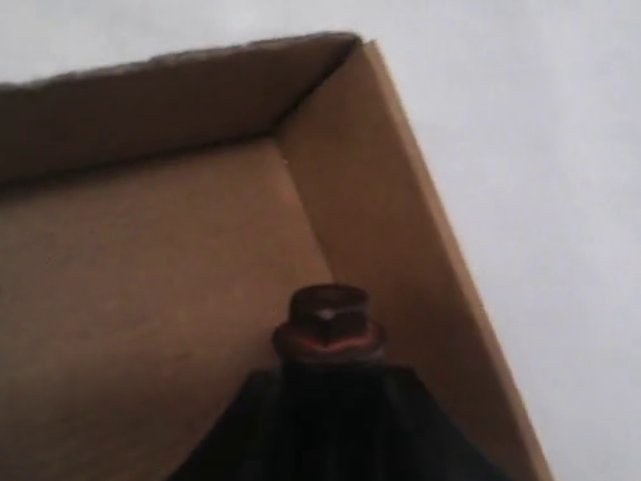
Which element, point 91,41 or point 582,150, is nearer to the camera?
point 91,41

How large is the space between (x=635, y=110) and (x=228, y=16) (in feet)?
0.55

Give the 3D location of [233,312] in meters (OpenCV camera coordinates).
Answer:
(-0.022, 0.018, 0.159)

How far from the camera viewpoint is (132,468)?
0.462ft

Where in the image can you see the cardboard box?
(413, 226)

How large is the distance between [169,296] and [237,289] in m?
0.02

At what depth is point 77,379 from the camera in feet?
0.46

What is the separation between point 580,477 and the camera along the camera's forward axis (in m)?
0.20

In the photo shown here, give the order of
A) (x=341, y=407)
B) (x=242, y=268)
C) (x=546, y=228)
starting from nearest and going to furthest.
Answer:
(x=341, y=407) → (x=242, y=268) → (x=546, y=228)

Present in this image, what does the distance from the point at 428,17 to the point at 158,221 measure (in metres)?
0.12

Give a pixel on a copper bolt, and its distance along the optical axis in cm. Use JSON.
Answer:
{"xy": [328, 320], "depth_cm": 10.0}

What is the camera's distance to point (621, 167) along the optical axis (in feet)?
0.79

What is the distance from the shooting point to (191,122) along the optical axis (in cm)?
14.6

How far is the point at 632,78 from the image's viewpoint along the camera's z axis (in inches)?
10.11

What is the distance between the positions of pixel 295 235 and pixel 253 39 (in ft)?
0.20

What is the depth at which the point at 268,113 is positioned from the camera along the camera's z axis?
0.16 metres

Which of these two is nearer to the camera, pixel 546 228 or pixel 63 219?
pixel 63 219

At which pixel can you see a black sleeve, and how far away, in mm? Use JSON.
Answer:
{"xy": [331, 470], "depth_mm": 103}

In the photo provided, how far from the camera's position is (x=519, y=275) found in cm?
20.7

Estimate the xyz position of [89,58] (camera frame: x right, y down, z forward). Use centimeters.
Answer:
(-5.9, -4.6, 16.2)
